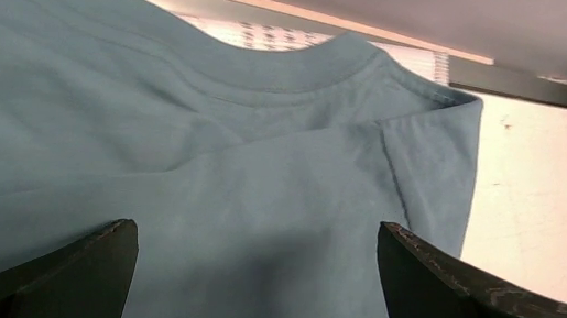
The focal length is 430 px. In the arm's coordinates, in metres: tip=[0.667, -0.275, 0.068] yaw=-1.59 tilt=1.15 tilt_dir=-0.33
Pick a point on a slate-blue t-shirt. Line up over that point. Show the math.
Slate-blue t-shirt: at (203, 190)
Spot straight below the gripper: (207, 235)
Error right in the image ≈ -0.003 m
Error up in the image ≈ 0.018 m
Image right, in the arm's axes = (cos(yaw), sin(yaw)) = (cos(-1.59), sin(-1.59)) = (-0.019, -1.000)
Image up, in the arm's axes = (-sin(yaw), cos(yaw)) = (1.000, -0.019)
Move = error right × image right + error up × image up = -0.003 × (-0.019, -1.000) + 0.018 × (1.000, -0.019) = (0.018, 0.003) m
New position = tip + move = (0.667, -0.275) + (0.018, 0.003) = (0.685, -0.272) m
Length of the move = √(0.018² + 0.003²) = 0.018 m
Lined up to begin with (within 0.02 m)? 0.018 < 0.02, so yes
